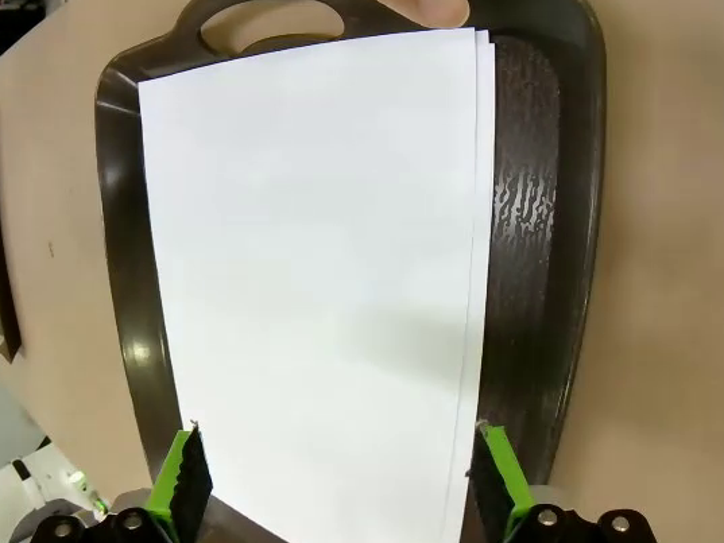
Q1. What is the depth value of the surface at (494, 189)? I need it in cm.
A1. 16.7cm

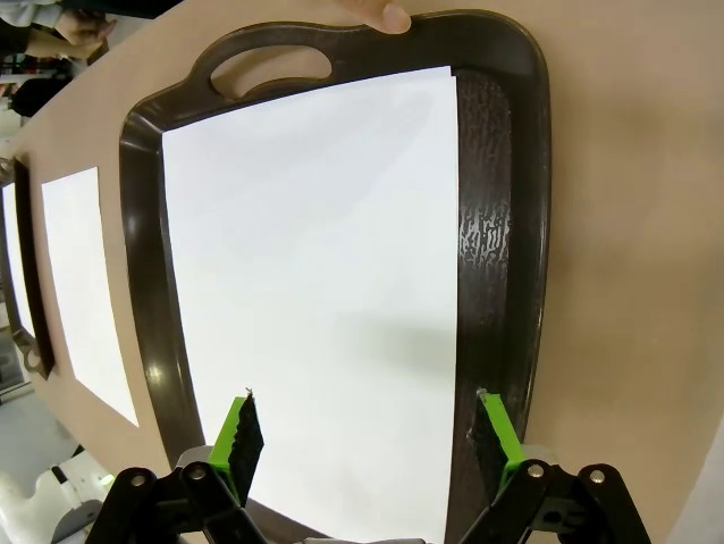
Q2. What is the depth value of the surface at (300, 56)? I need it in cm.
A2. 19.7cm

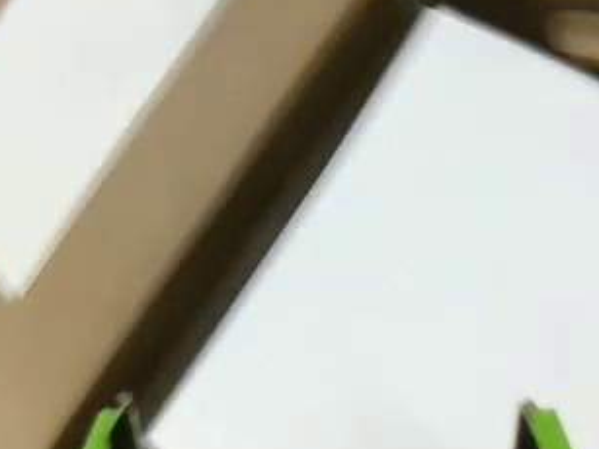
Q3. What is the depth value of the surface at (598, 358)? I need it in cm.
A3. 29.9cm

